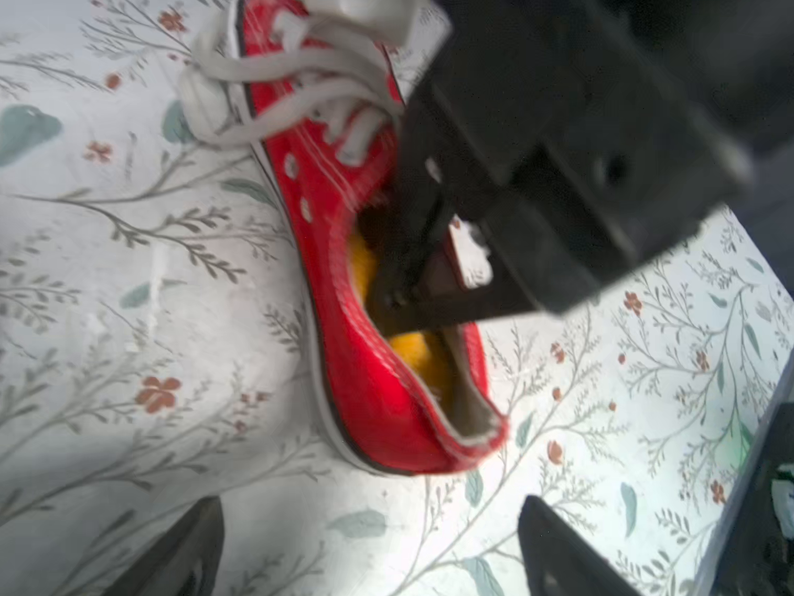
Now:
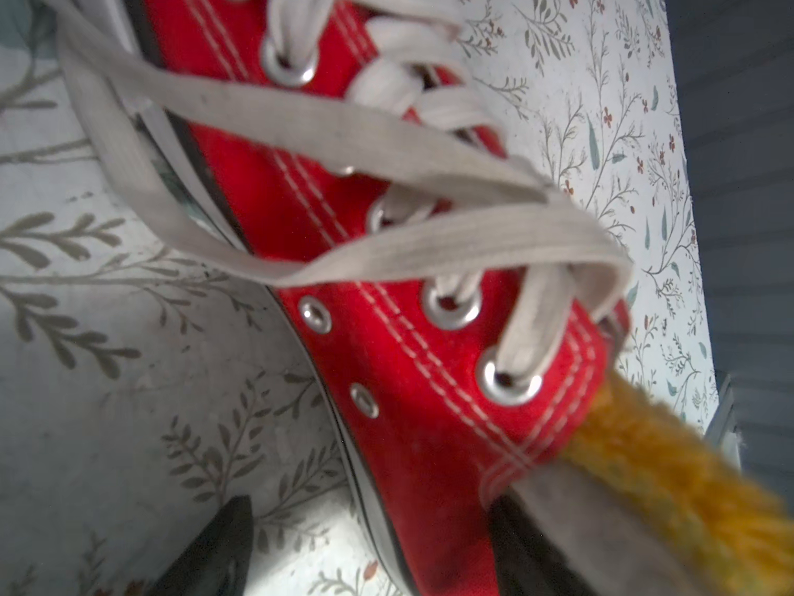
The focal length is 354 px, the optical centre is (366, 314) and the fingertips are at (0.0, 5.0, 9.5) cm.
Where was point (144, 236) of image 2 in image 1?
[240, 214]
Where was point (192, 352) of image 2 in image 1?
[272, 270]
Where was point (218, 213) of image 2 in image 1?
[268, 182]
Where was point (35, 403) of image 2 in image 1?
[202, 294]
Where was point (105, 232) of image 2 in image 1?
[222, 214]
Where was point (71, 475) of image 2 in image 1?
[221, 330]
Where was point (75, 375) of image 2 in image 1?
[217, 281]
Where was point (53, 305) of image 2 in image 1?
[204, 249]
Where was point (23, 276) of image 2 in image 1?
[190, 236]
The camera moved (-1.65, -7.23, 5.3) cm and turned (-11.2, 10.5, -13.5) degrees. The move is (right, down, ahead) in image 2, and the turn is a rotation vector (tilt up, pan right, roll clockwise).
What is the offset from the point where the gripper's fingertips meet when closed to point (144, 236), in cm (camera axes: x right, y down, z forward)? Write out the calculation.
Same point in image 1: (240, 214)
Lens distortion: small
With the camera's turn undone = (240, 214) rotated by (11.2, -10.5, 13.5) degrees = (187, 80)
Shift in y = 80 - 236 = -156 px
Pixels from centre = 80 - 314 = -234 px
Depth = (focal length × move down - pixels from centre × move ahead) / shift = (354 × (-7.23) - (-234) × 5.3) / (-156) = (-2559.42 - (-1240.2)) / (-156) = -1319.22 / (-156) = 8.5 cm
Right of the camera = (x - centre x) × depth / focal length = (144 - 366) × 8.5 / 354 = -5.3 cm
Down from the camera = (y - centre y) × depth / focal length = (236 - 314) × 8.5 / 354 = -1.9 cm
Offset = (right, down, depth) - fingertips = (-5.3, -1.9, 8.5) - (0.0, 5.0, 9.5) = (-5.3, -6.9, -1.0) cm
Between the fingers? no
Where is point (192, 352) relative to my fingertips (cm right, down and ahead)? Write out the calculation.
Same point in image 1: (272, 270)
Lens distortion: small
With the camera's turn undone = (272, 270) rotated by (11.2, -10.5, 13.5) degrees = (215, 160)
Shift in y = 160 - 352 = -192 px
Pixels from centre = 160 - 314 = -154 px
Depth = (focal length × move down - pixels from centre × move ahead) / shift = (354 × (-7.23) - (-154) × 5.3) / (-192) = (-2559.42 - (-816.2)) / (-192) = -1743.22 / (-192) = 9.1 cm
Right of the camera = (x - centre x) × depth / focal length = (192 - 366) × 9.1 / 354 = -4.5 cm
Down from the camera = (y - centre y) × depth / focal length = (352 - 314) × 9.1 / 354 = 1.0 cm
Offset = (right, down, depth) - fingertips = (-4.5, 1.0, 9.1) - (0.0, 5.0, 9.5) = (-4.5, -4.0, -0.4) cm
Between the fingers? no
